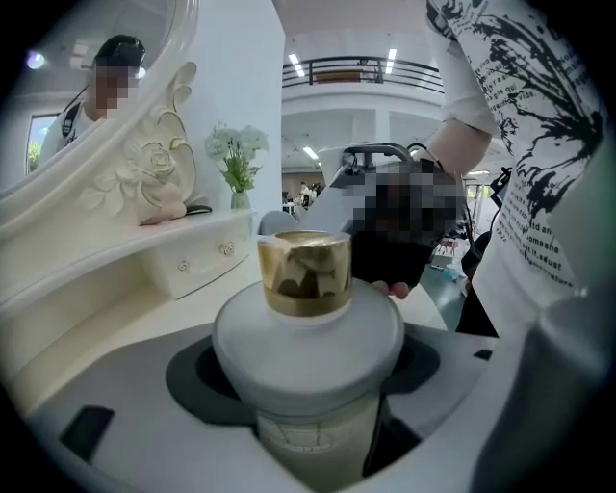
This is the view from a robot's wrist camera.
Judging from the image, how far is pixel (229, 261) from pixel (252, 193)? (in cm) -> approximately 38.7 cm
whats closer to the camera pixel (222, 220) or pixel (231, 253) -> pixel (222, 220)
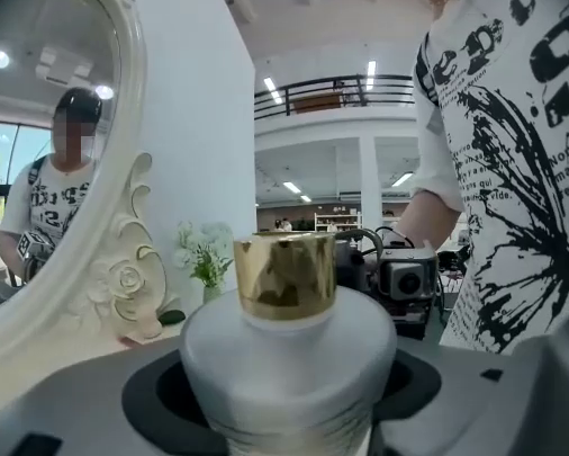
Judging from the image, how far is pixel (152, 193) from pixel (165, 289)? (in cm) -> approximately 20.1 cm
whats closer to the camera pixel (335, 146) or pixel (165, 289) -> pixel (165, 289)
